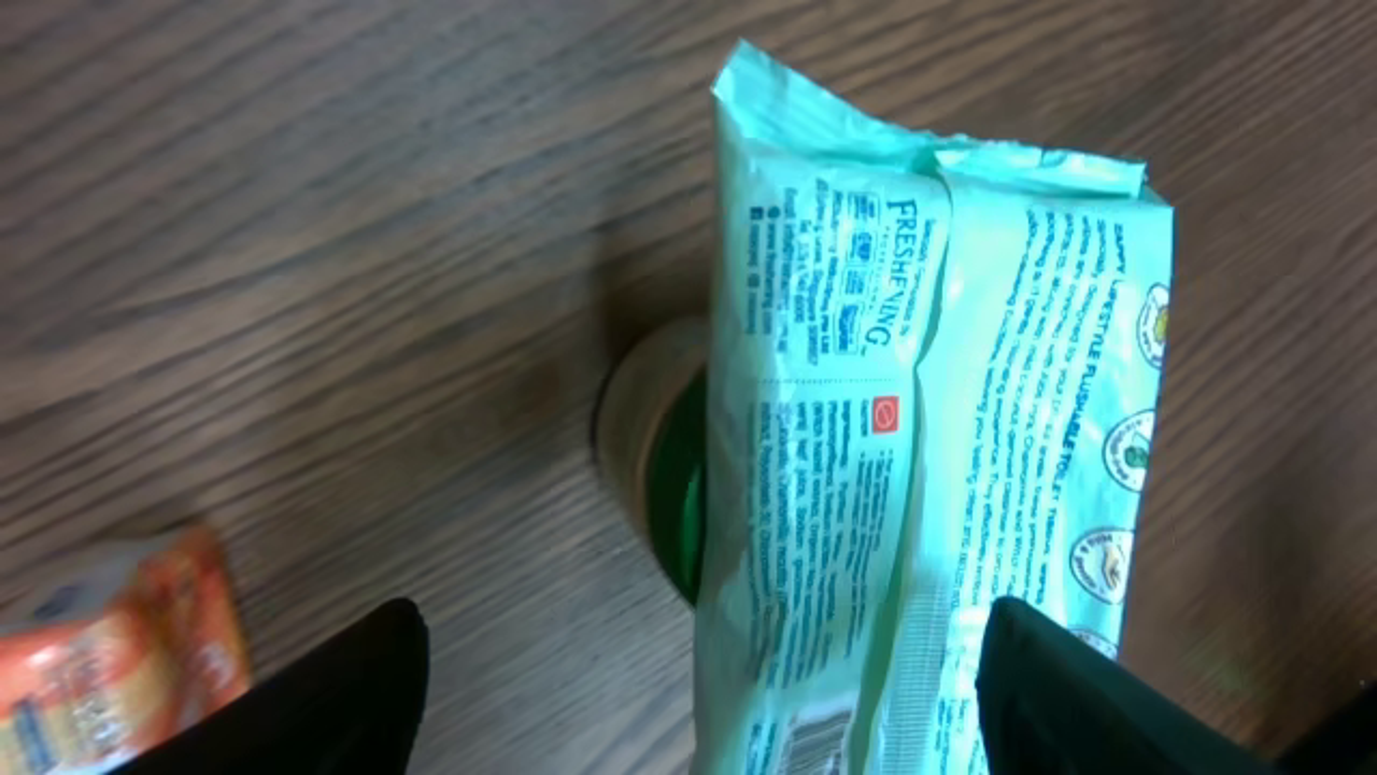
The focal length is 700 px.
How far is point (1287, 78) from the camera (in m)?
0.248
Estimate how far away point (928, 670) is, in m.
0.105
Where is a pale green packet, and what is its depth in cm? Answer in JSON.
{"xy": [943, 272], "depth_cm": 9.6}
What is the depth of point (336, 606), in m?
0.181
